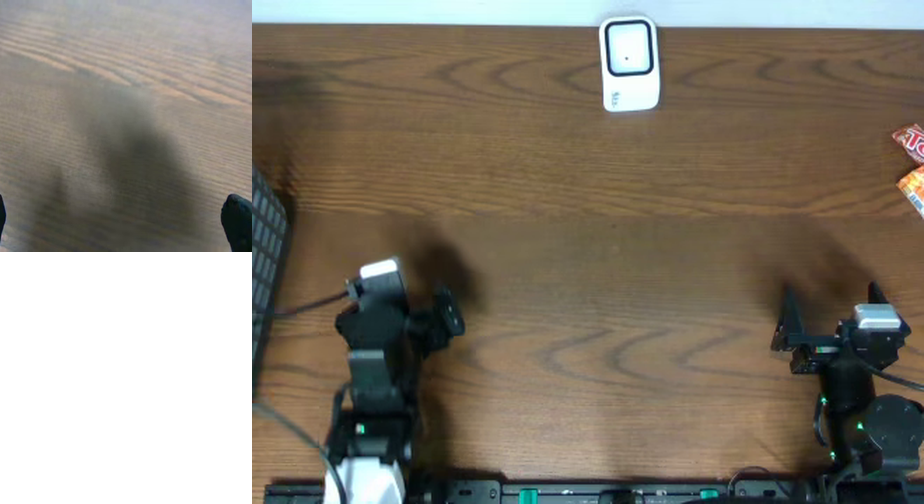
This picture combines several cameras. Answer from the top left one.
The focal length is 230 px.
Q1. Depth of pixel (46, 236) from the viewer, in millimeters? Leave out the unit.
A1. 157

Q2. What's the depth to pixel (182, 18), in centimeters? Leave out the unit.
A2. 32

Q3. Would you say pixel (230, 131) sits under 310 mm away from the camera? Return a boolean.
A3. true

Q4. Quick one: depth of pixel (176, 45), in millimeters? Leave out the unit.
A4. 285

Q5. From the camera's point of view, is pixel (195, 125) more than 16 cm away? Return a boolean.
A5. true

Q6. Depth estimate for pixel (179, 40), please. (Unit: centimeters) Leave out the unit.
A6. 29

